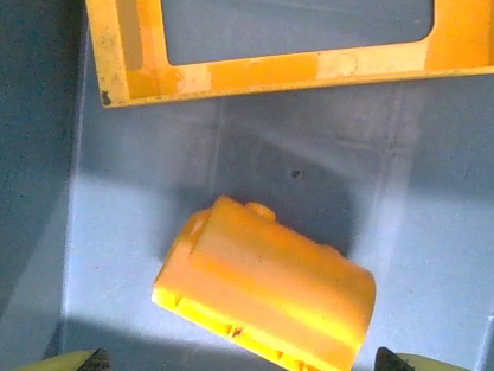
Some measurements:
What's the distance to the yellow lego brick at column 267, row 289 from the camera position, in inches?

It's roughly 4.2 inches from the lens.

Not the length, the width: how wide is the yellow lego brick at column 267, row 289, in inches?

Best guess: 1.2 inches.

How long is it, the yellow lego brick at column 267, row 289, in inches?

2.0 inches, roughly.

